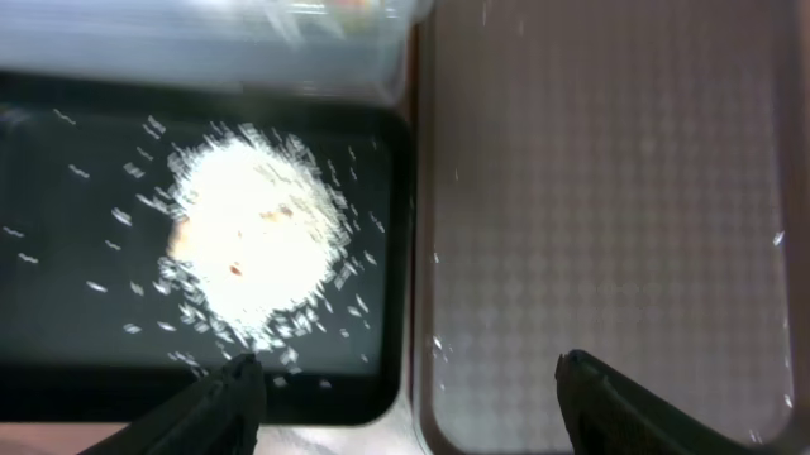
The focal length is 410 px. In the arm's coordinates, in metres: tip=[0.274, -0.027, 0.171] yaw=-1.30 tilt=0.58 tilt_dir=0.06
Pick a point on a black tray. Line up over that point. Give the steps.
Black tray: at (76, 368)
Spot straight below the gripper: (369, 309)
Offset right in the picture ≈ -0.178 m
Offset up in the picture ≈ -0.037 m
Picture right, in the arm's axes = (cos(yaw), sin(yaw)) = (cos(-1.30), sin(-1.30)) = (0.267, -0.964)
Picture up, in the arm's axes = (-sin(yaw), cos(yaw)) = (0.964, 0.267)
Move = offset right × picture right + offset up × picture up = -0.178 × (0.267, -0.964) + (-0.037) × (0.964, 0.267) = (-0.083, 0.162) m
Target = tip + move = (0.274, -0.027) + (-0.083, 0.162) = (0.191, 0.135) m
Distance to move = √((-0.083)² + 0.162²) = 0.182 m
Already lined up (within 0.02 m)? 0.182 ≥ 0.02, so no
